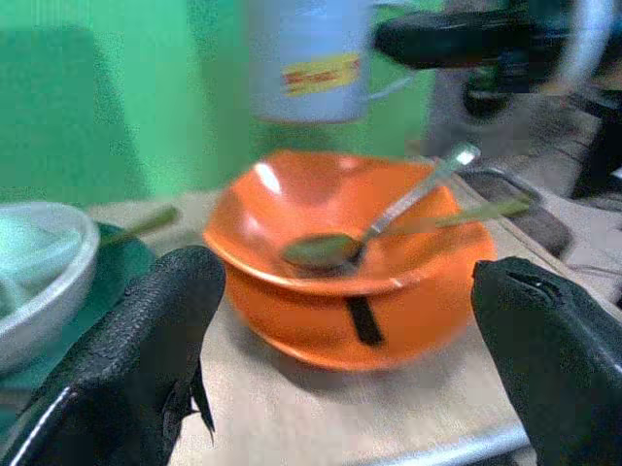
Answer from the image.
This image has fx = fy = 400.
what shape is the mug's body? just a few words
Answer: roughly cylindrical
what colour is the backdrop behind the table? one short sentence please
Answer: the backdrop is bright green.
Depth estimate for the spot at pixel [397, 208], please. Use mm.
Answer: Approx. 314 millimetres
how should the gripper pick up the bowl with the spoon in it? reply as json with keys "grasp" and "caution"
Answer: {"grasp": "pinch the rim or support it from both sides, keeping it level", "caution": "move slowly so the utensils inside don't tip it or slide out"}
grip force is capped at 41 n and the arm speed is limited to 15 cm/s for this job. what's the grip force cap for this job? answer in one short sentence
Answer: the grip force is capped at 41 n.
